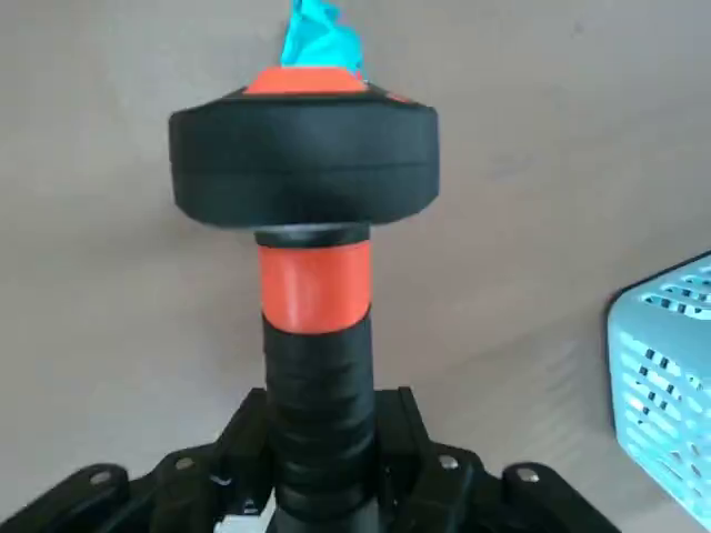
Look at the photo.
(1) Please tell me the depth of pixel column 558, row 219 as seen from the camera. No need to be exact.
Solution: I'd say 32 cm.
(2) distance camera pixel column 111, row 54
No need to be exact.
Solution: Approximately 22 cm.
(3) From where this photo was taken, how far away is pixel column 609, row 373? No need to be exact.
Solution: Estimated at 38 cm.
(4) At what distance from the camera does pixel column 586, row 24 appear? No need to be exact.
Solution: About 28 cm from the camera.
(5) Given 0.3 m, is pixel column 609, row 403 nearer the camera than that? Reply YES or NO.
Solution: NO
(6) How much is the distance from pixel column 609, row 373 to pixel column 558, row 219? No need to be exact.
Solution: Approximately 16 cm.
